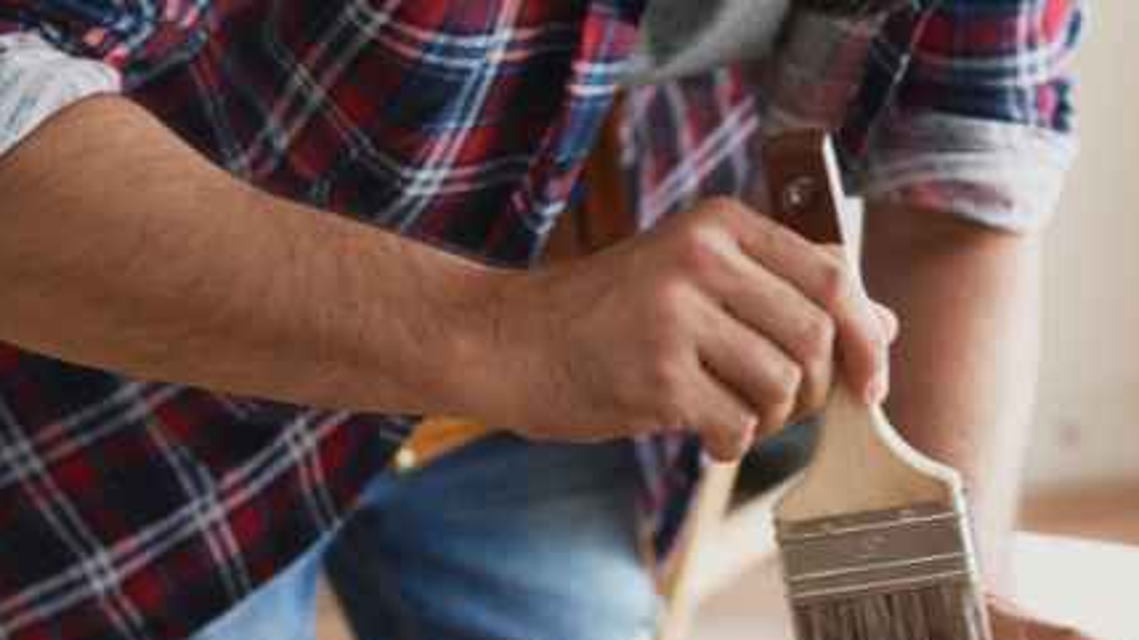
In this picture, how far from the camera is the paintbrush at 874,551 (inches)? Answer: In camera coordinates, the paintbrush at 874,551 has a depth of 45.6 inches.
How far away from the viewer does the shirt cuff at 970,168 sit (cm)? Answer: The estimated depth of the shirt cuff at 970,168 from the camera is 141.2 centimeters.
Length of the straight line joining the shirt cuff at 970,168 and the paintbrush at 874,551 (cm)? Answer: The segment joining the shirt cuff at 970,168 and the paintbrush at 874,551 has a length of 30.8 centimeters.
